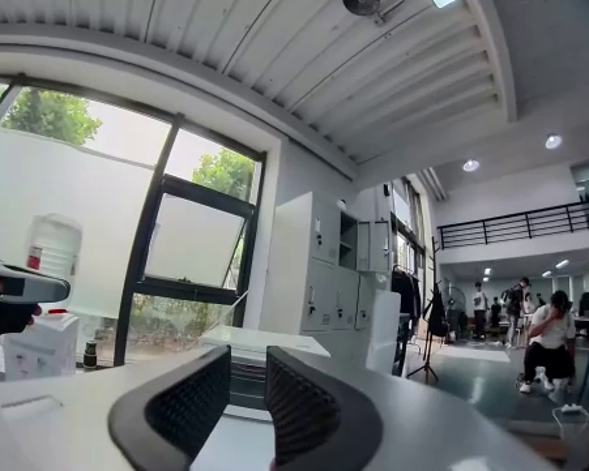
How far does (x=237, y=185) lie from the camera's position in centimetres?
179.1

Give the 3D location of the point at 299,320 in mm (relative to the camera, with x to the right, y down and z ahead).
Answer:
(43, 484, 1087)

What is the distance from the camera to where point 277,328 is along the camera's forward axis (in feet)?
3.936

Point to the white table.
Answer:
(233, 458)

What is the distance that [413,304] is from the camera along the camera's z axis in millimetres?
2713

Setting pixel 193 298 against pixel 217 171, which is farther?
pixel 217 171

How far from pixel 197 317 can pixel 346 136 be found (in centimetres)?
231.5

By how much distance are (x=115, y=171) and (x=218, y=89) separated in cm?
104.0

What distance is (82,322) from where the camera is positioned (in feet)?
2.495

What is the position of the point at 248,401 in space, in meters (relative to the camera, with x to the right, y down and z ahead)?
(-0.124, 0.546, 0.513)

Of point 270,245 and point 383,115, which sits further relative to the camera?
point 383,115

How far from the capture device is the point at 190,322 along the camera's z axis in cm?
131.4

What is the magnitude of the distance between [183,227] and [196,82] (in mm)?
1199

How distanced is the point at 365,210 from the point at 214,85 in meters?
2.232

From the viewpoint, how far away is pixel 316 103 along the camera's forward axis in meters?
1.720

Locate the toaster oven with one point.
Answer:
[263, 345]

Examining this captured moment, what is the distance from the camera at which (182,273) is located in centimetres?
143.9

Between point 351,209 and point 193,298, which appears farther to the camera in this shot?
point 351,209

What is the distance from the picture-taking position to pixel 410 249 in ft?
14.885
